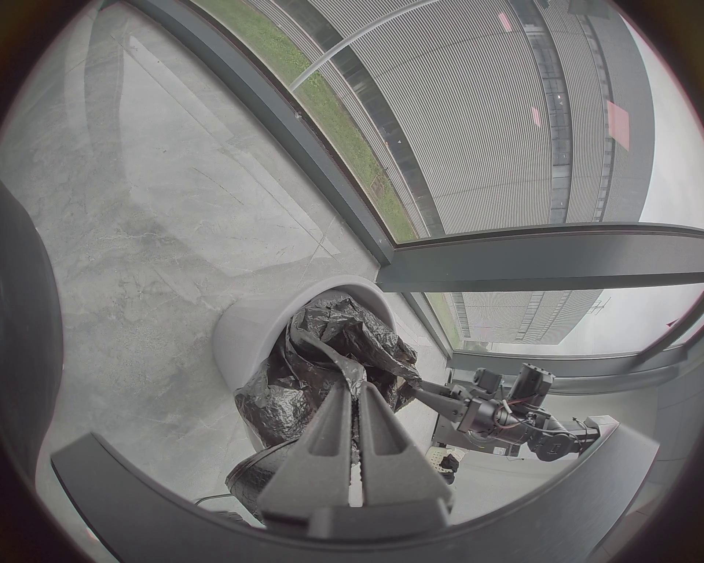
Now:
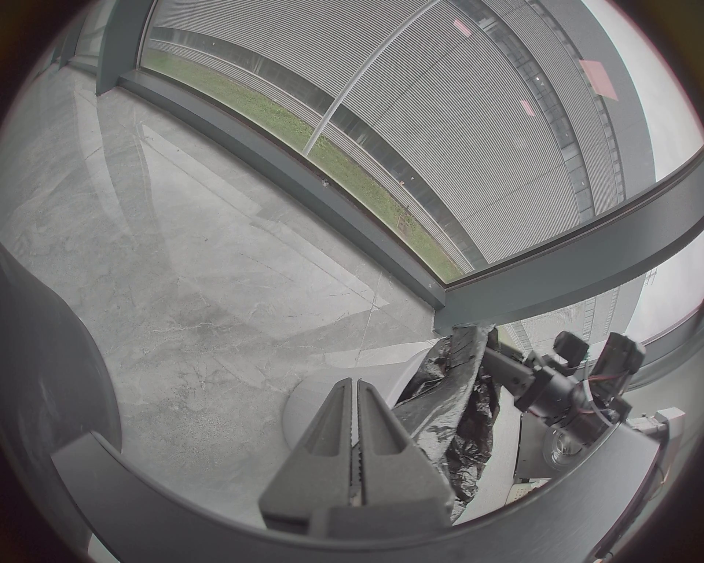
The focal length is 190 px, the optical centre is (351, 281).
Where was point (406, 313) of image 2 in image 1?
[351, 261]
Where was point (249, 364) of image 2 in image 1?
[187, 278]
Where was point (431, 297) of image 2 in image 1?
[379, 252]
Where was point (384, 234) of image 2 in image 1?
[346, 179]
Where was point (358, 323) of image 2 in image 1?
[301, 259]
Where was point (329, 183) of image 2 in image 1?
[302, 116]
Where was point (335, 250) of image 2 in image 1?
[293, 183]
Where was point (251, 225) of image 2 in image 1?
[212, 143]
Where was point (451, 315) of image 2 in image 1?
[395, 273]
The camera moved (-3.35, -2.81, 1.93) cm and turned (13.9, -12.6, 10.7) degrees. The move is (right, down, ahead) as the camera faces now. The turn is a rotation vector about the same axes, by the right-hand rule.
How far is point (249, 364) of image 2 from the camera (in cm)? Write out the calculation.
Same point in image 1: (187, 278)
Lens distortion: too large to triangulate
Estimated depth ≈ 26.8 cm
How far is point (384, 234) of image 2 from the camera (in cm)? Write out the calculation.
Same point in image 1: (346, 179)
Lens distortion: too large to triangulate
Estimated depth ≈ 50.6 cm
